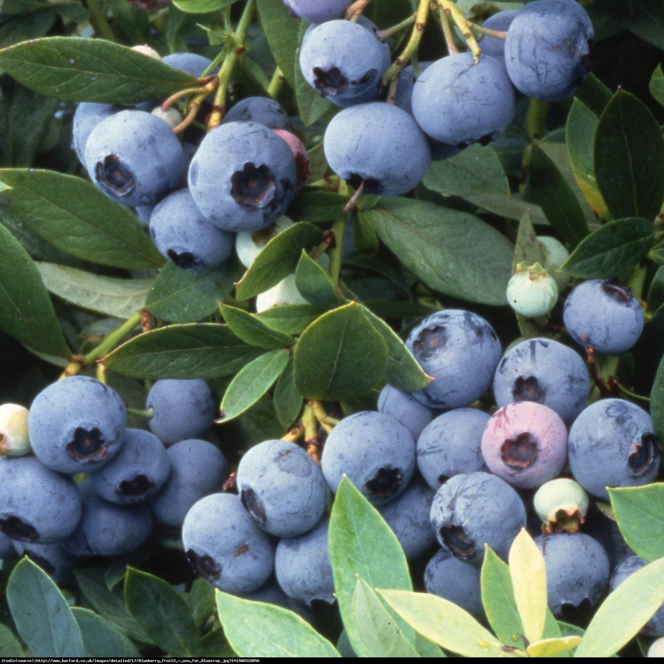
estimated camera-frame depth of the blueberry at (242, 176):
0.20 m
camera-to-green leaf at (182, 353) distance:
0.21 m
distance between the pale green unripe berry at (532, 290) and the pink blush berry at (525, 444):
0.03 m
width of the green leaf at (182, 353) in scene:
0.01 m
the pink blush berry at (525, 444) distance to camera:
0.18 m
